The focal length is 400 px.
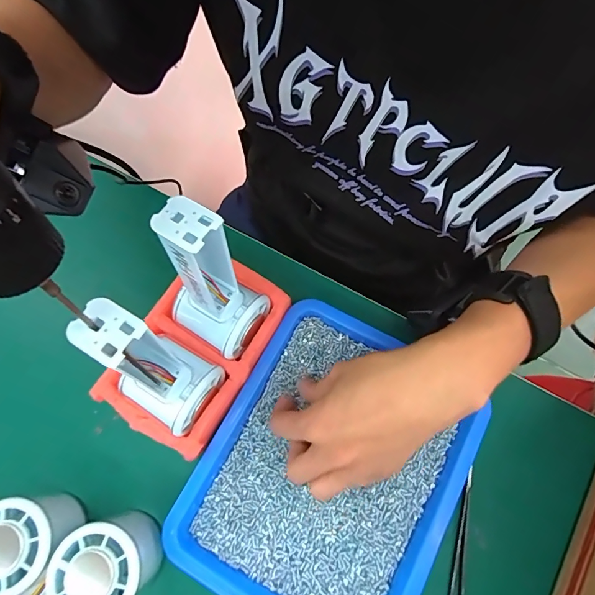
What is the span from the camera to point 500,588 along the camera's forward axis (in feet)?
1.028

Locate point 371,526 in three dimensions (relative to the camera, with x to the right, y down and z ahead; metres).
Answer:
(0.054, 0.168, 0.292)

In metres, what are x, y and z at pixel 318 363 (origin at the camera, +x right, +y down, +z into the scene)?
(0.018, 0.054, 0.331)

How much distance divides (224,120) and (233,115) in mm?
23

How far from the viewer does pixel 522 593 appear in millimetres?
301

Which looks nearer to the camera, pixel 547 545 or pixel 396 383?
pixel 396 383

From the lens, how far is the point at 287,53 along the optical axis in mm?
264

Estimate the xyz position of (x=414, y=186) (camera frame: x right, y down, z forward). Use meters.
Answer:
(0.095, -0.090, 0.327)

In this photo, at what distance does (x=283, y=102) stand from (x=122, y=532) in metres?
0.322

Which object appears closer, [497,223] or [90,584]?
[90,584]

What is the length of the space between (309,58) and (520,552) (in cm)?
40.6

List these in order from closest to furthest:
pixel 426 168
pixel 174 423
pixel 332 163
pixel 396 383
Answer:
pixel 396 383
pixel 174 423
pixel 426 168
pixel 332 163

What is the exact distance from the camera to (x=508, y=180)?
0.925 feet

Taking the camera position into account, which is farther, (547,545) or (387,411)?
(547,545)

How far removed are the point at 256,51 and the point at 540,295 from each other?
243 mm

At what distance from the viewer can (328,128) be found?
1.029 feet

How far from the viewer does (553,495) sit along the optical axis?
12.92 inches

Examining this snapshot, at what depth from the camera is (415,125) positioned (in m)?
0.282

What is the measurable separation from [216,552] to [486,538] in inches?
9.27

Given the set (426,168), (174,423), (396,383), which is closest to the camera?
(396,383)

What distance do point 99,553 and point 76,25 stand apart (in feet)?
1.076

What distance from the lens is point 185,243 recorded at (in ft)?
0.658

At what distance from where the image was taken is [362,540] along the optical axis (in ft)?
0.952
